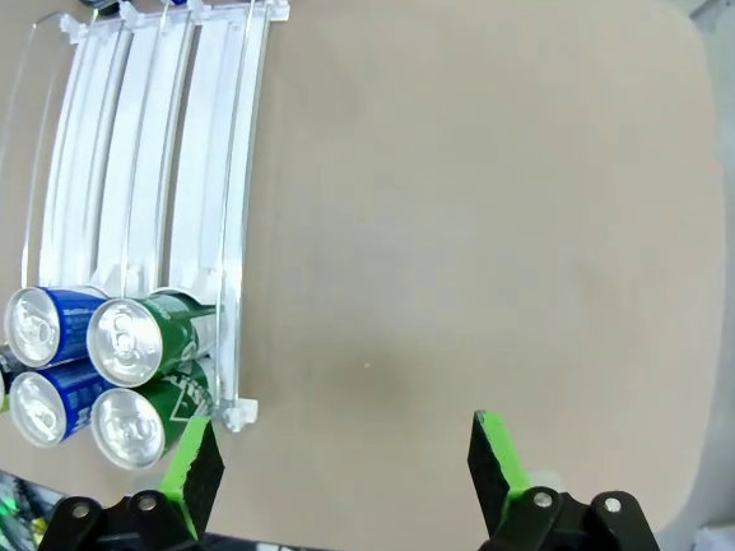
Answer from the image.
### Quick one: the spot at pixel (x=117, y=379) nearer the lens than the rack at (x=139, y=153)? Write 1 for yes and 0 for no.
1

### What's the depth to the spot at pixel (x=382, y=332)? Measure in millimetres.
About 383 mm

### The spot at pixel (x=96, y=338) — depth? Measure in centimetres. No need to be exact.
About 24 cm

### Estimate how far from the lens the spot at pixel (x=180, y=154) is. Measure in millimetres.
About 381 mm

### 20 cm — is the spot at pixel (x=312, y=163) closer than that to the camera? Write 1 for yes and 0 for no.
0

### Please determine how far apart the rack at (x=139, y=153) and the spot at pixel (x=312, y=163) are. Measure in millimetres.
About 162 mm

